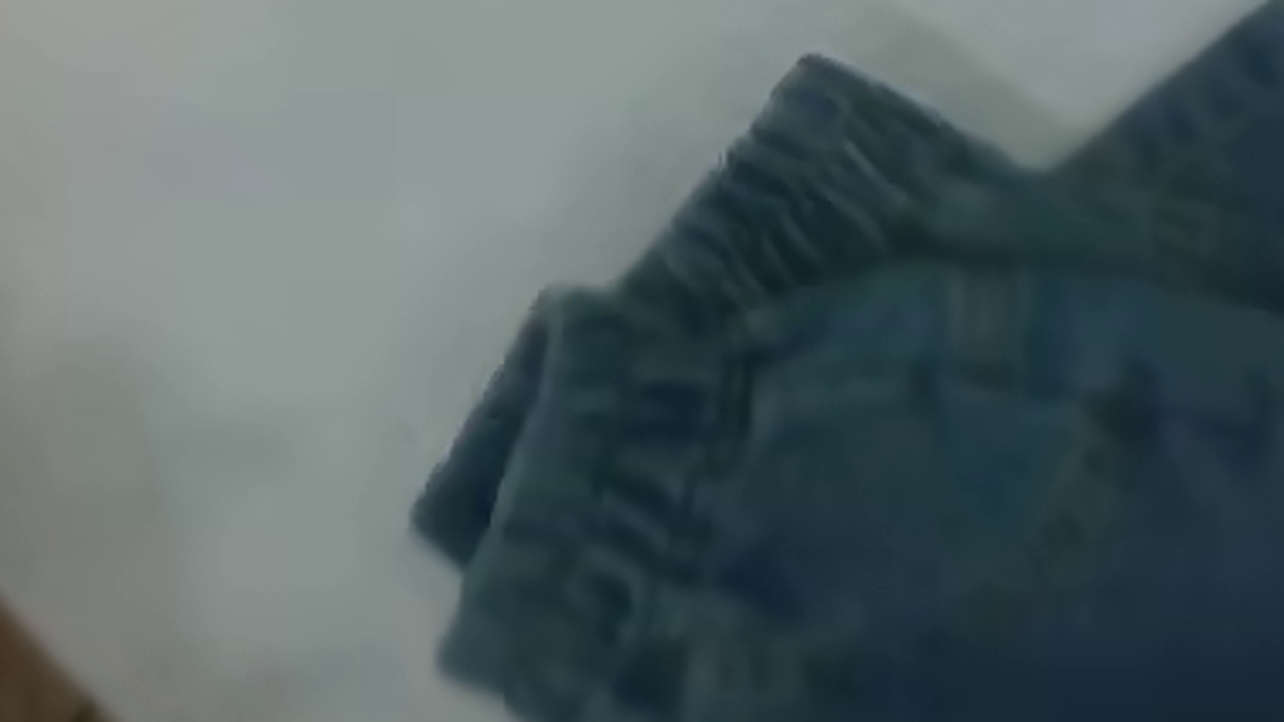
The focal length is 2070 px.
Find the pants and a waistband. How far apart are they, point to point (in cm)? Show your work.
Pants: at (1234, 604), depth ≈ 45.9 cm
Waistband: at (655, 434), depth ≈ 48.9 cm
Offset in the image plane ≈ 13.4 cm
Depth offset = 48.9 - 45.9 = 3.0 cm
Straight-line distance = √(offset in the image plane² + depth offset²) = √(13.4² + 3.0²) = 13.7 cm
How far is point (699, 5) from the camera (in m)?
0.513
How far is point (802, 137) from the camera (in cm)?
49.8
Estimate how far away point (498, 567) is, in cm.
49.1
